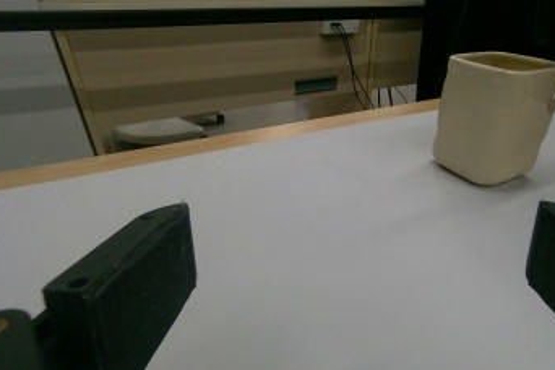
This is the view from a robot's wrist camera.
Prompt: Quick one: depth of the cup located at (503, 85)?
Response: 28.2 cm.

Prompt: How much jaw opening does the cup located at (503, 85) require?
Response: 9.7 cm.

